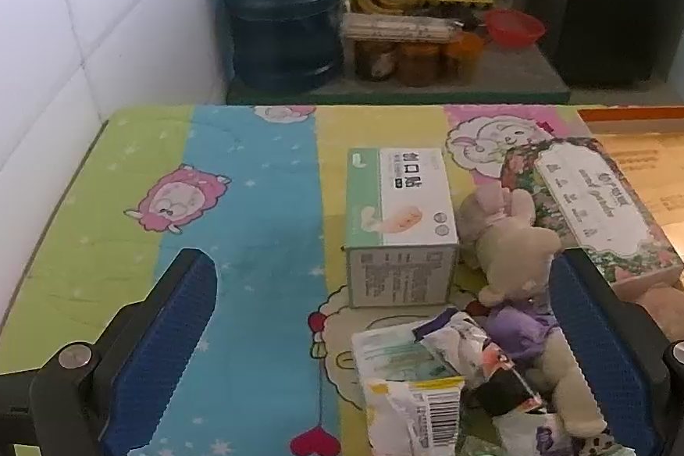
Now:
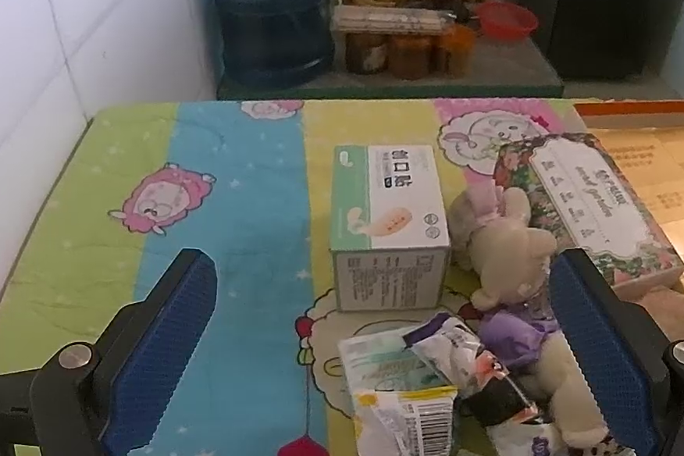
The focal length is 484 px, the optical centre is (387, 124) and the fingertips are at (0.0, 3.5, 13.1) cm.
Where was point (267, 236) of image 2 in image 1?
[283, 231]
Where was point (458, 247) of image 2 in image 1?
[466, 246]
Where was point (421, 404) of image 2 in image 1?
[431, 393]
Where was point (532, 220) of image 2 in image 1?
[537, 220]
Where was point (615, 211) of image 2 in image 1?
[617, 212]
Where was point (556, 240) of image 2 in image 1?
[560, 239]
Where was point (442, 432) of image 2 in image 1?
[450, 421]
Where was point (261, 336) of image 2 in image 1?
[276, 330]
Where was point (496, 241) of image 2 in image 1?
[503, 240]
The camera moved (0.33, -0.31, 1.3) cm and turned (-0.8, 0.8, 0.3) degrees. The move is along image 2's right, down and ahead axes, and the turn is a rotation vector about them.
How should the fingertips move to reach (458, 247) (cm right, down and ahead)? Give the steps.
In image 1: (466, 246)
Lens distortion: small
Without the rotation = (466, 246) rotated by (0.8, -0.8, -0.3) degrees = (459, 238)
Disparity in y = 238 - 247 = -9 px, too small to triangulate
Estimated depth ≈ 30.9 cm
Right of the camera ≈ 4.7 cm
Down from the camera ≈ 8.1 cm
Offset = (right, down, depth) - fingertips = (4.7, 8.1, 30.9) - (0.0, 3.5, 13.1) = (4.7, 4.6, 17.8) cm
Would the fingertips close on that exact spot? no
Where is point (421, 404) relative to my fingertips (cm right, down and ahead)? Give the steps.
In image 1: (431, 393)
Lens distortion: too large to triangulate
Estimated depth ≈ 20.1 cm
Right of the camera ≈ 1.6 cm
Down from the camera ≈ 13.3 cm
Offset = (right, down, depth) - fingertips = (1.6, 13.3, 20.1) - (0.0, 3.5, 13.1) = (1.6, 9.8, 7.0) cm
Would the fingertips close on that exact spot? no
